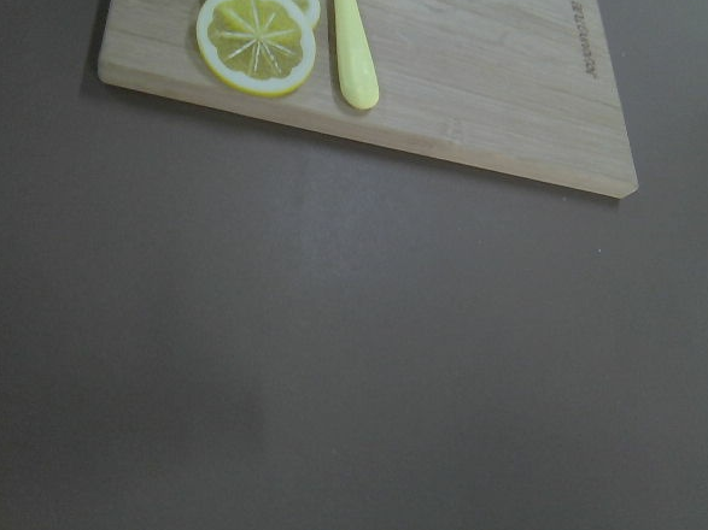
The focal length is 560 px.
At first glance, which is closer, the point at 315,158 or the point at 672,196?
the point at 315,158

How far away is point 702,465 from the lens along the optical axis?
0.328 metres

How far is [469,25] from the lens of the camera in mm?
358

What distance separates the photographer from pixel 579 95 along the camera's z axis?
37.7cm

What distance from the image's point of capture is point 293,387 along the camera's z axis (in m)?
0.252

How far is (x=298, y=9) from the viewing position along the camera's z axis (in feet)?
0.938

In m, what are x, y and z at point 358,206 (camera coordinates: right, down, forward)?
(0.003, -0.031, 0.299)

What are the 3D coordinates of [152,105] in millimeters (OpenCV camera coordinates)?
(-98, -78, 273)

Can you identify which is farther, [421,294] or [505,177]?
[505,177]

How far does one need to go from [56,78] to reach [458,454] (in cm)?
25.9

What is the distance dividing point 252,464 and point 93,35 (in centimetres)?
21.6

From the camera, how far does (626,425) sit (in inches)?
12.46

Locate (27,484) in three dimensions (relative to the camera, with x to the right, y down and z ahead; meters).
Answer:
(-0.117, 0.079, 0.202)

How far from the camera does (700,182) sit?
42.6 cm

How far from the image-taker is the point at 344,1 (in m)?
0.311

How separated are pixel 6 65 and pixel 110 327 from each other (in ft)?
0.427

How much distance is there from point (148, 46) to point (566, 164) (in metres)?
0.247

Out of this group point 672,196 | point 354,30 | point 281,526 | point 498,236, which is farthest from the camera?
point 672,196

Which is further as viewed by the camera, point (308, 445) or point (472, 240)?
point (472, 240)

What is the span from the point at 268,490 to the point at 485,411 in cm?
11.6

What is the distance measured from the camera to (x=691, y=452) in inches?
12.92

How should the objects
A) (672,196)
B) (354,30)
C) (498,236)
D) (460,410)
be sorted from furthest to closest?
1. (672,196)
2. (498,236)
3. (354,30)
4. (460,410)

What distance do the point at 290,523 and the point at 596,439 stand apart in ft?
0.575
